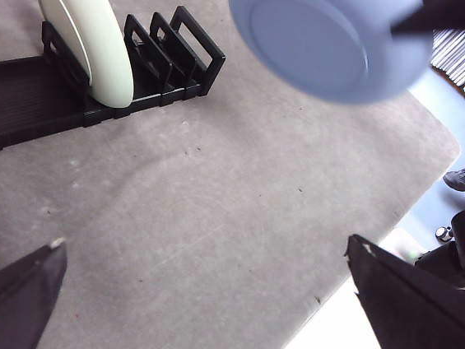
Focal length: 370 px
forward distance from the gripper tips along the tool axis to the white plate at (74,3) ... 10.6 in.
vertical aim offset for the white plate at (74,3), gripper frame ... Up 3.3 in.
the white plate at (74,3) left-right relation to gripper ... Left.
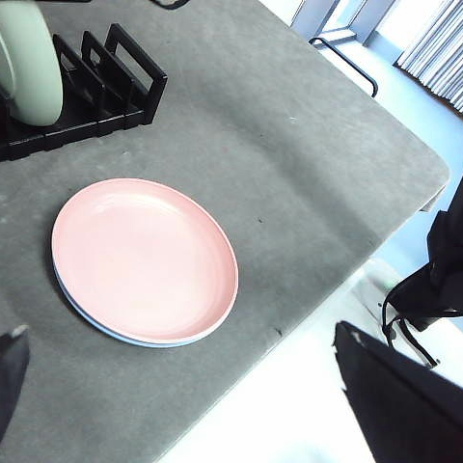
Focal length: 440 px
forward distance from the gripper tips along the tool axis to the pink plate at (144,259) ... 13.2 in.
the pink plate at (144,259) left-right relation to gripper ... Left.
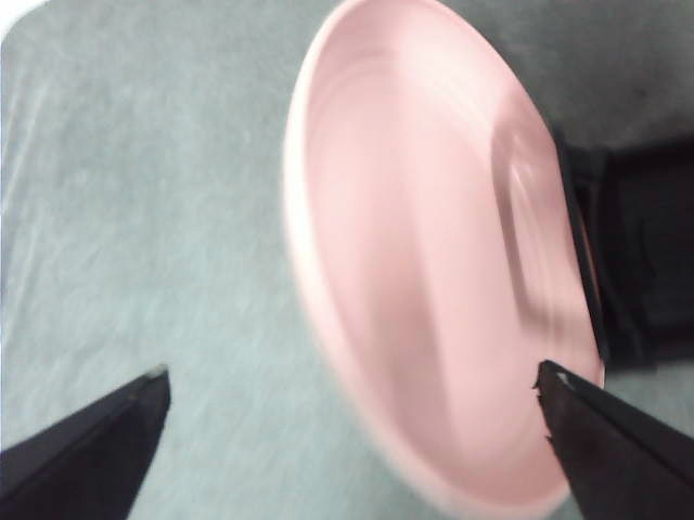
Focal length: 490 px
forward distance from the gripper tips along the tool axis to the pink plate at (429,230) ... 4.3 in.
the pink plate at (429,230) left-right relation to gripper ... Right.
